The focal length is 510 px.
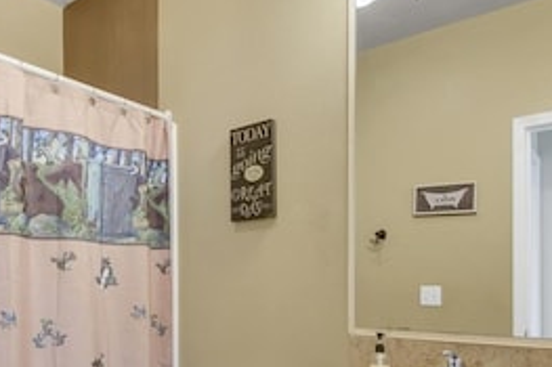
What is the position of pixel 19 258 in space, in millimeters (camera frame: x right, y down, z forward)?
(-803, 242, 1513)

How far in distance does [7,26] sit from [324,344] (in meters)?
2.11

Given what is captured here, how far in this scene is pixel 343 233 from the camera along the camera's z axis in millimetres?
1630

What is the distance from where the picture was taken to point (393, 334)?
1.47 metres

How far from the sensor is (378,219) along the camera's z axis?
1.57 m

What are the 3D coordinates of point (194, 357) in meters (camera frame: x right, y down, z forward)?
(-0.34, 0.71, 1.95)

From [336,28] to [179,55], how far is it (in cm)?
73

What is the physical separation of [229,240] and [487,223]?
90 centimetres

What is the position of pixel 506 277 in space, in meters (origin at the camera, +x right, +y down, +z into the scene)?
(0.60, 0.26, 1.35)

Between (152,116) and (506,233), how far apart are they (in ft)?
4.46

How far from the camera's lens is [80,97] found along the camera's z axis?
1784 millimetres

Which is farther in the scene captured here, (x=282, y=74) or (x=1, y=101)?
(x=282, y=74)

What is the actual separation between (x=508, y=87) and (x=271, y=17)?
2.77ft

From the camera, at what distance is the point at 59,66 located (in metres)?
2.69

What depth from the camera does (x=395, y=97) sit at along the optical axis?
1597 millimetres

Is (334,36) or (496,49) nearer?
(496,49)

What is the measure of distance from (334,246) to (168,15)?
124cm

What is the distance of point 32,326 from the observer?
4.91 feet

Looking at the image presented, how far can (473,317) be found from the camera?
1372mm

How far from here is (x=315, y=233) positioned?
1691 mm
